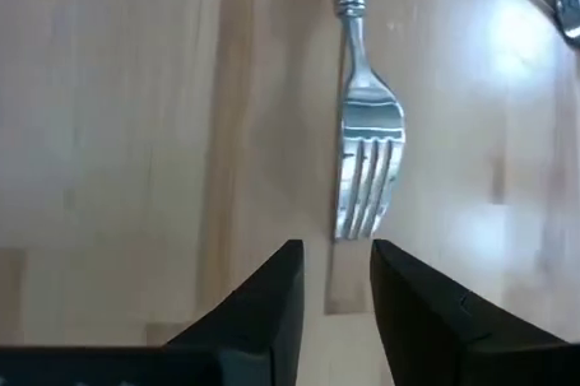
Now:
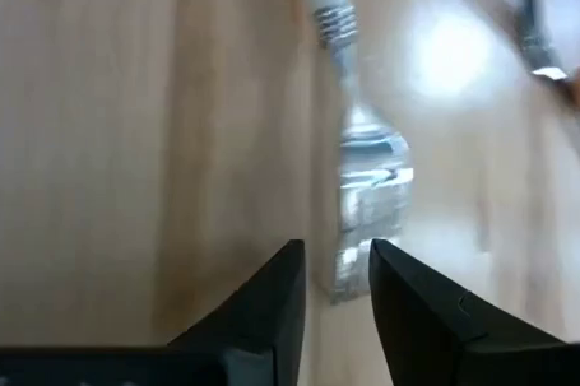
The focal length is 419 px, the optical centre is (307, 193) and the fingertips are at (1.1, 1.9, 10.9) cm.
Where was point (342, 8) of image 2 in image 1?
out of view
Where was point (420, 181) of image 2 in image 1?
[434, 137]
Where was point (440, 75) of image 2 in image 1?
[465, 41]
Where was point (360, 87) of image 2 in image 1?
[365, 55]
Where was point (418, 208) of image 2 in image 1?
[431, 161]
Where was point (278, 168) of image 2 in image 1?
[301, 120]
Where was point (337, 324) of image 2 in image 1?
[349, 253]
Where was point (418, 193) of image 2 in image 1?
[432, 147]
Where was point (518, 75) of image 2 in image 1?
[552, 43]
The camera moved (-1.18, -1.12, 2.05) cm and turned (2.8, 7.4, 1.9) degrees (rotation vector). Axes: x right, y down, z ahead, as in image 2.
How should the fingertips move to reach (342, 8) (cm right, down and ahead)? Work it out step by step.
Match in image 1: out of view, so can't triangulate
Depth by eye ≈ 12.9 cm
Right of the camera = (x − centre x) × depth / focal length = (342 − 307) × 12.9 / 419 = 1.1 cm
Down from the camera = (y − centre y) × depth / focal length = (8 − 193) × 12.9 / 419 = -5.7 cm
From the fingertips = (right, down, depth) − fingertips = (1.1, -5.7, 12.9) − (1.1, 1.9, 10.9) = (0.0, -7.6, 2.0) cm
Between the fingers? no
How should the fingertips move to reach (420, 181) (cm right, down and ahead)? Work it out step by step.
Match in image 1: (434, 137)
Lens distortion: small
With the camera's turn undone = (434, 137) rotated by (-2.8, -7.4, -1.9) degrees = (375, 156)
Disparity in x = 375 − 420 = -45 px
Pixels from centre = 375 − 307 = 68 px
Depth = (focal length × move right − pixels from centre × move ahead) / disparity = (419 × (-1.18) − 68 × 2.05) / (-45) = (-494.42 − 139.4) / (-45) = -633.82 / (-45) = 14.1 cm
Right of the camera = (x − centre x) × depth / focal length = (420 − 307) × 14.1 / 419 = 3.8 cm
Down from the camera = (y − centre y) × depth / focal length = (181 − 193) × 14.1 / 419 = -0.4 cm
From the fingertips = (right, down, depth) − fingertips = (3.8, -0.4, 14.1) − (1.1, 1.9, 10.9) = (2.7, -2.3, 3.2) cm
Between the fingers? no
